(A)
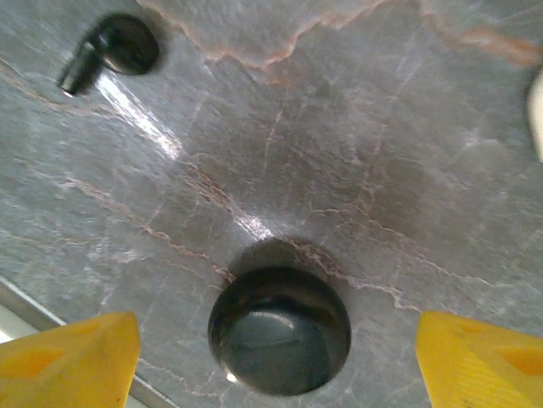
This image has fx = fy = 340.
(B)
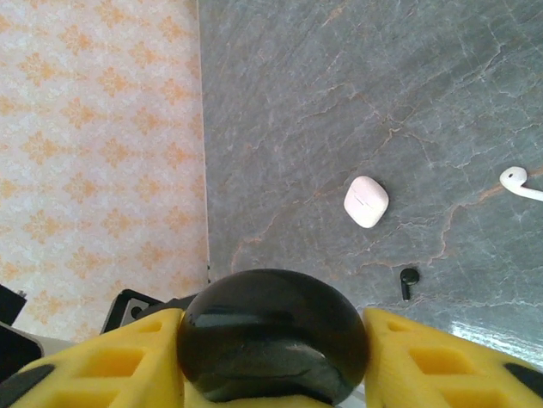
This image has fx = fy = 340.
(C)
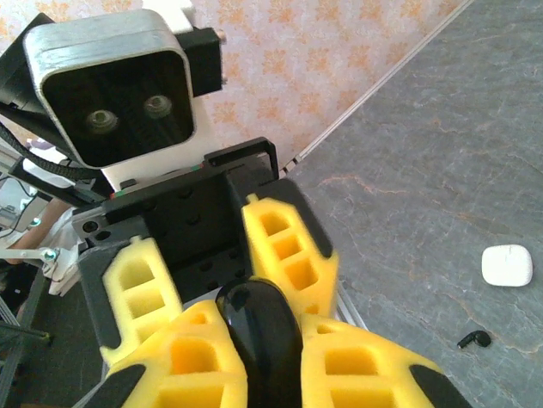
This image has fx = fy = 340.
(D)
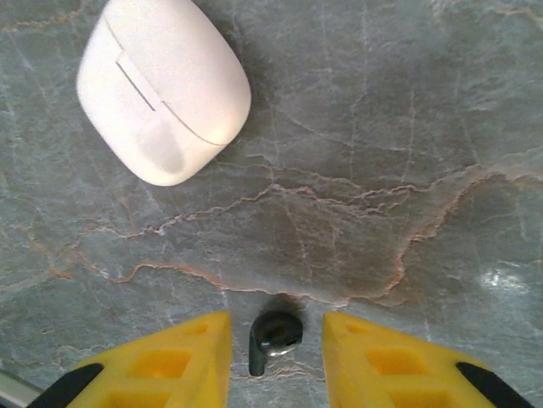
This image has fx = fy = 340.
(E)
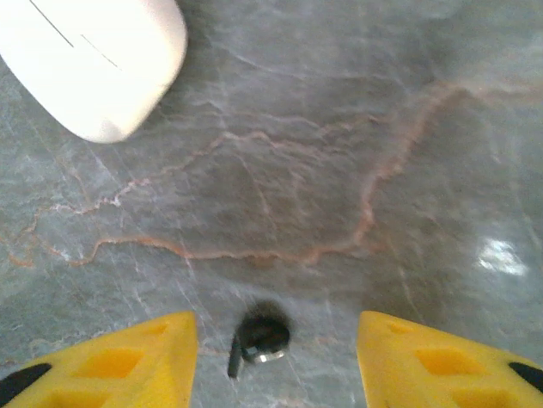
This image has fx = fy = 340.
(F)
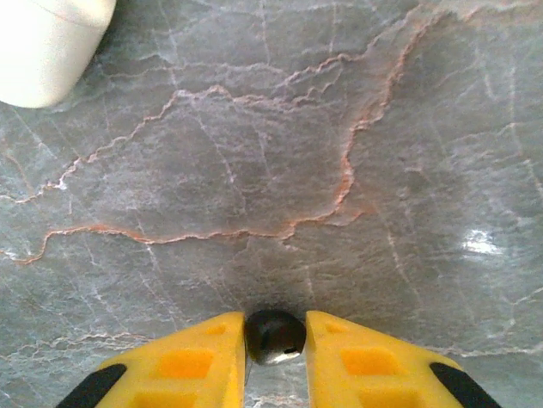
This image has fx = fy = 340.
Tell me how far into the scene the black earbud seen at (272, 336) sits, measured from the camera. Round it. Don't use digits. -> Four inches.
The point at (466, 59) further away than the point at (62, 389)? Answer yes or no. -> No.
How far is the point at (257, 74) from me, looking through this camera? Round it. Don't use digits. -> Three inches.
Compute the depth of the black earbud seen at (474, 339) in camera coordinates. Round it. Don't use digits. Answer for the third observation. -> Fourteen inches.
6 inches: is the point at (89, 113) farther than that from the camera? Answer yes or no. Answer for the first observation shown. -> No.
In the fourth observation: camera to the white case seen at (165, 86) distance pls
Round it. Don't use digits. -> Three inches.
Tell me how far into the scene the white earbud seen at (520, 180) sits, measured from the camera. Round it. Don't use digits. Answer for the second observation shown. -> Nine inches.
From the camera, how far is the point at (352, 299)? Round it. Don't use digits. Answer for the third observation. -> Nineteen inches.
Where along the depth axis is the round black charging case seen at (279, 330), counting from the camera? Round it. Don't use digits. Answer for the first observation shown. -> Four inches.
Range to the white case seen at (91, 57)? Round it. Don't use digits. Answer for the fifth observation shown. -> Three inches.
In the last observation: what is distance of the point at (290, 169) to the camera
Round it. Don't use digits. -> Three inches.
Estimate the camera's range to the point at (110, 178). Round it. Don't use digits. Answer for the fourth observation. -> Five inches.
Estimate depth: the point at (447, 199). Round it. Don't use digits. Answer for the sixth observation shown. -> Three inches.
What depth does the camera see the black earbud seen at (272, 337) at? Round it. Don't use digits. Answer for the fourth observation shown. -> Four inches.
